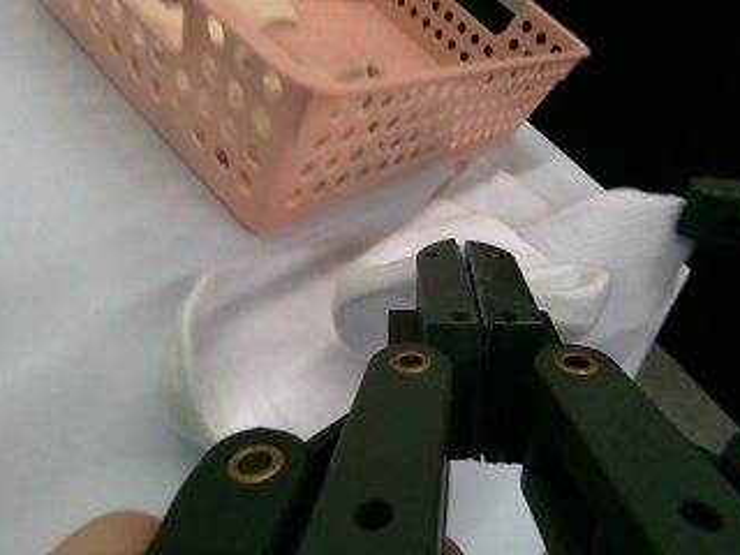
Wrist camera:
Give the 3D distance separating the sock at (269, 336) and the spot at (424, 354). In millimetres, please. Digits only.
125
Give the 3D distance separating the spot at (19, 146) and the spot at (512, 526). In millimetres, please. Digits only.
235
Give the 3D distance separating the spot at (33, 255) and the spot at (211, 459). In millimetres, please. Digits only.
149
